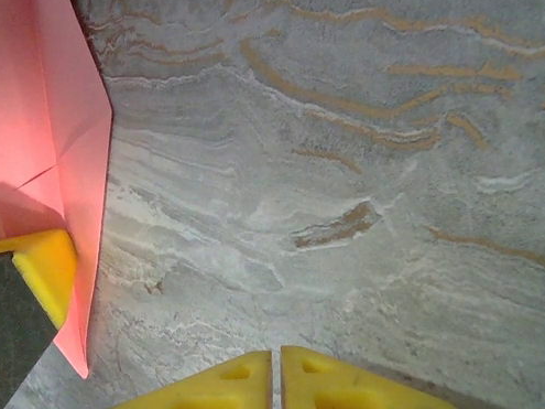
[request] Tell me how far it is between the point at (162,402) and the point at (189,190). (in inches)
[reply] 2.8 in
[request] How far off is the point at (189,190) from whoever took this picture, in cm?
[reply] 12.9 cm
